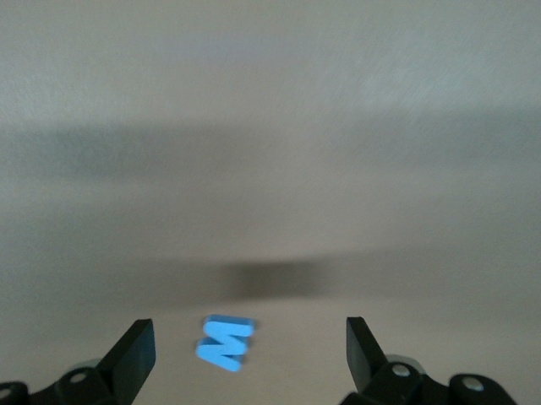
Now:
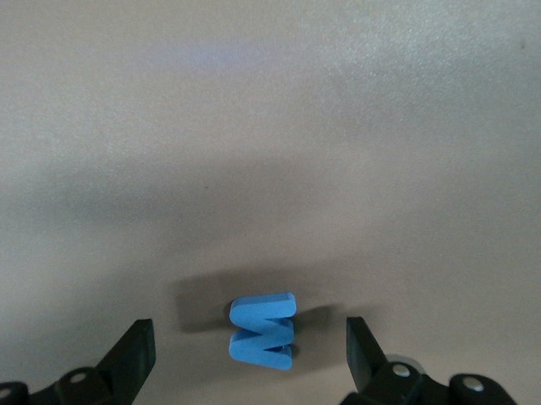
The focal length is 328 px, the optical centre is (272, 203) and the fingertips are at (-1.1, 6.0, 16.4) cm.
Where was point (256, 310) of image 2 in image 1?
[223, 327]
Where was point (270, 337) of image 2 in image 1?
[228, 347]
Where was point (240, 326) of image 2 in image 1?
[209, 336]
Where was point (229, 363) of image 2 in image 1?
[193, 358]
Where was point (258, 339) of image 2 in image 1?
[219, 347]
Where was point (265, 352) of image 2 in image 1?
[222, 356]
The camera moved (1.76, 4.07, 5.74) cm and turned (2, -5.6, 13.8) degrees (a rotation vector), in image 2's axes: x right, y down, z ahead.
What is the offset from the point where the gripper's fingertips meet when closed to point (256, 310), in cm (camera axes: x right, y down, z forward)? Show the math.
Same point in image 1: (223, 327)
Lens distortion: small
Without the rotation = (223, 327) rotated by (-2, 5.6, -13.8) degrees = (287, 344)
Parallax in y = 344 - 310 = 34 px
Pixels from centre = 344 - 203 = 141 px
Depth = (focal length * move down - pixels from centre * move ahead) / parallax = (328 * 4.07 - 141 * 5.74) / 34 = (1334.96 - 809.34) / 34 = 525.62 / 34 = 15.5 cm
Right of the camera = (x - centre x) * depth / focal length = (256 - 272) * 15.5 / 328 = -0.8 cm
Down from the camera = (y - centre y) * depth / focal length = (310 - 203) * 15.5 / 328 = 5.1 cm
From the fingertips = (right, down, depth) - fingertips = (-0.8, 5.1, 15.5) - (-1.1, 6.0, 16.4) = (0.3, -0.9, -0.9) cm
Between the fingers? maybe
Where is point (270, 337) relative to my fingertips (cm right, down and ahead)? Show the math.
Same point in image 1: (228, 347)
Lens distortion: small
Without the rotation = (228, 347) rotated by (-2, 5.6, -13.8) degrees = (297, 363)
Parallax in x = 297 - 270 = 27 px
Pixels from centre = 297 - 272 = 25 px
Depth = (focal length * move right - pixels from centre * move ahead) / parallax = (328 * 1.76 - 25 * 5.74) / 27 = (577.28 - 143.5) / 27 = 433.78 / 27 = 16.1 cm
Right of the camera = (x - centre x) * depth / focal length = (270 - 272) * 16.1 / 328 = -0.1 cm
Down from the camera = (y - centre y) * depth / focal length = (337 - 203) * 16.1 / 328 = 6.6 cm
From the fingertips = (right, down, depth) - fingertips = (-0.1, 6.6, 16.1) - (-1.1, 6.0, 16.4) = (1.0, 0.6, -0.3) cm
Between the fingers? yes
